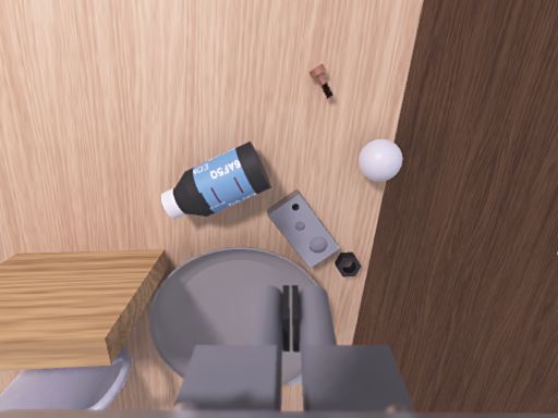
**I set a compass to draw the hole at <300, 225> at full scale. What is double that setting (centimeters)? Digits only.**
1

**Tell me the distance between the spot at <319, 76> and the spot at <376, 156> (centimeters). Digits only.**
9

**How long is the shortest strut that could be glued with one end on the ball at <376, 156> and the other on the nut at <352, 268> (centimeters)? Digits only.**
9

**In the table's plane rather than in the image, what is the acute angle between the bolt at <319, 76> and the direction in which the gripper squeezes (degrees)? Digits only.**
60

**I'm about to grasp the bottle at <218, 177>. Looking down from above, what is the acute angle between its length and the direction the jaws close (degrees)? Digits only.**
23

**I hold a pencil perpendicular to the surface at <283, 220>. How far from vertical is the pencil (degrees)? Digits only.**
0

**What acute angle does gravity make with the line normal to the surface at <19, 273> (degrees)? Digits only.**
90

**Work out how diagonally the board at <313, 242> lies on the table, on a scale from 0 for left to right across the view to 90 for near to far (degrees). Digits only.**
54

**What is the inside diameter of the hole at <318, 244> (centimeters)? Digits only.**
2

